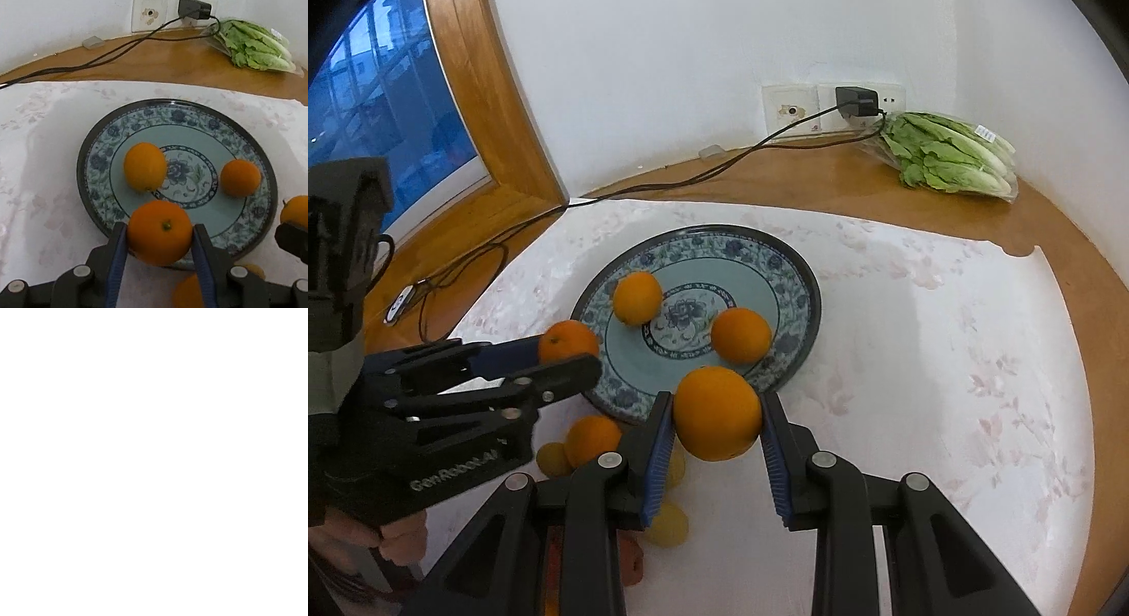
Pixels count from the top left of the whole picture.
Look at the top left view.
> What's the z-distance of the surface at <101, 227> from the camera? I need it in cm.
Around 13.7 centimeters
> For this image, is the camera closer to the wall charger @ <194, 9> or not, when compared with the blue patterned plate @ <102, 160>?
No
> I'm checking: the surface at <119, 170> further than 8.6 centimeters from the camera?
Yes
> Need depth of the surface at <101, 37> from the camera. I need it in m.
Around 0.390 meters
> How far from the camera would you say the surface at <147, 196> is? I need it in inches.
Around 6.9 inches
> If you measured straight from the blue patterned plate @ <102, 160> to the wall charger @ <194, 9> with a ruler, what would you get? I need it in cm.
Around 40.9 centimeters
